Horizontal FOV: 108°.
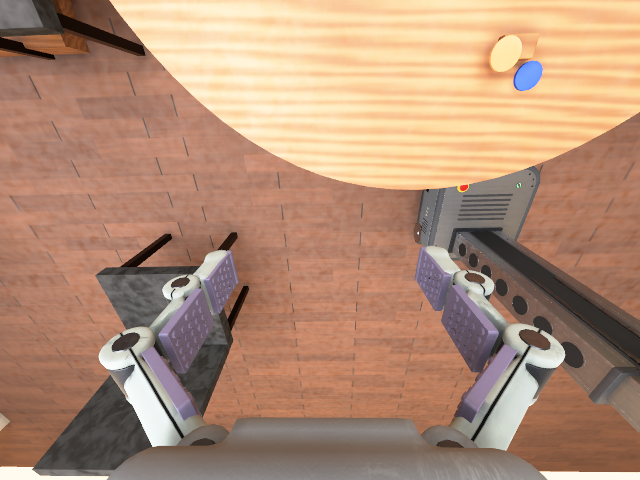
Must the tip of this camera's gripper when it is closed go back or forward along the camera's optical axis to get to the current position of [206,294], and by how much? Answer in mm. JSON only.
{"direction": "back", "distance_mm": 25}

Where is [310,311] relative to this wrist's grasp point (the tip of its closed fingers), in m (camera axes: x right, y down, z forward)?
(-0.071, 0.497, 1.541)

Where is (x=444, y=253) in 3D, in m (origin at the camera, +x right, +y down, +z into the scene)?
(0.065, 0.007, 0.123)

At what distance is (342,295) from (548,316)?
108.8 centimetres

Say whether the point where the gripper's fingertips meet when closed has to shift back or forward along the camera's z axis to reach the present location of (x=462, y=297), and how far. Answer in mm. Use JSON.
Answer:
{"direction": "back", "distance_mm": 45}

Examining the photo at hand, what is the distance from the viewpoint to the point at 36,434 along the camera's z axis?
2.590 meters

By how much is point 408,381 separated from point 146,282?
210.6 cm

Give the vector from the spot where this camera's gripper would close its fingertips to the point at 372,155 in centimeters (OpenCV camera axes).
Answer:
(10.5, -18.8, 34.5)

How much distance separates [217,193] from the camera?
128.9 centimetres

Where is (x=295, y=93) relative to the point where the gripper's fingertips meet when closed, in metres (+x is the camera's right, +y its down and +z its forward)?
(-0.048, -0.286, 0.297)

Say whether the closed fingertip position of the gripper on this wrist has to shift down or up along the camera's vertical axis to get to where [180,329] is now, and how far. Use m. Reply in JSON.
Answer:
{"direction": "down", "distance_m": 0.020}

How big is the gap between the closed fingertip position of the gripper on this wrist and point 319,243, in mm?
1284

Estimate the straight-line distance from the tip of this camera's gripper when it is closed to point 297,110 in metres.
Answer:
0.407

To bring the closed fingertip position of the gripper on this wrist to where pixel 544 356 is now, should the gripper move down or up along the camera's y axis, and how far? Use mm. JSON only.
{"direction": "down", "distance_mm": 20}

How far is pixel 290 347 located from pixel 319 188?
4.250ft

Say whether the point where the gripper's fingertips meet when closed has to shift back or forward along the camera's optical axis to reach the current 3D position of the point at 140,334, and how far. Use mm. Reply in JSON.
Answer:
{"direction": "back", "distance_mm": 58}

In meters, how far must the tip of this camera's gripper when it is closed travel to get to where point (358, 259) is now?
1.358

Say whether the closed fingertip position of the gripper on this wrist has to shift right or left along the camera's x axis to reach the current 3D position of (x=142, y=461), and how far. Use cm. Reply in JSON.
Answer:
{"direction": "left", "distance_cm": 3.4}

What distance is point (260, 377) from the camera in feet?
6.718

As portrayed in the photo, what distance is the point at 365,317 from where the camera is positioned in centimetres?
169.9
